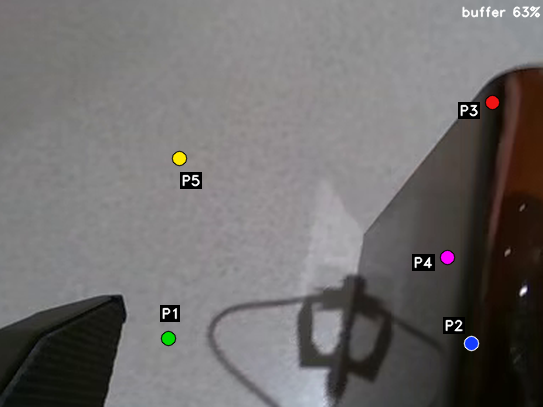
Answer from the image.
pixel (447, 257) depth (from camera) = 29 cm
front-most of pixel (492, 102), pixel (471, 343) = pixel (471, 343)
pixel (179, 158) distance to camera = 63 cm
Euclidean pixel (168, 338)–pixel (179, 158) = 20 cm
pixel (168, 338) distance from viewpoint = 58 cm
